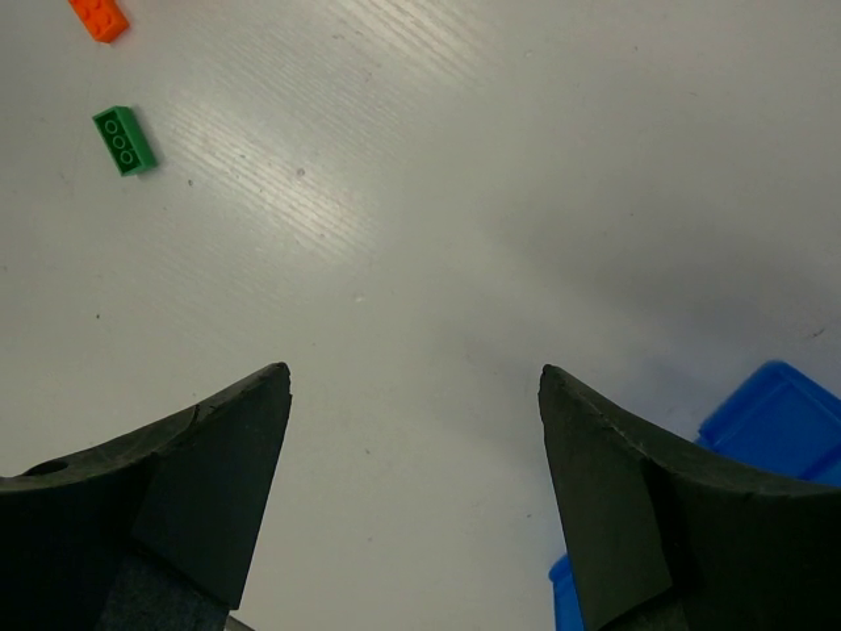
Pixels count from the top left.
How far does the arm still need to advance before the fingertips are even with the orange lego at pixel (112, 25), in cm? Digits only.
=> 18.3
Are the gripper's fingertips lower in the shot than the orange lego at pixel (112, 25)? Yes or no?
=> yes
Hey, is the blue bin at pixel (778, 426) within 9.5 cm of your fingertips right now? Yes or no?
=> no
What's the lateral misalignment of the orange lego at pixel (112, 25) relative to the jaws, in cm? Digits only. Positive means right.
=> -15.1
